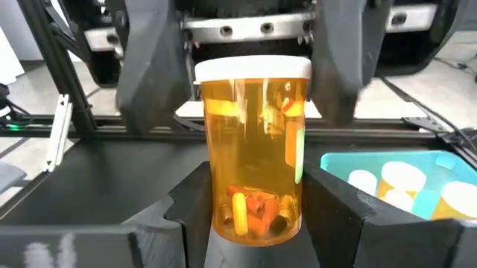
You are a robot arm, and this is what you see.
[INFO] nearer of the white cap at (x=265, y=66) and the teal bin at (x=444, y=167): The white cap.
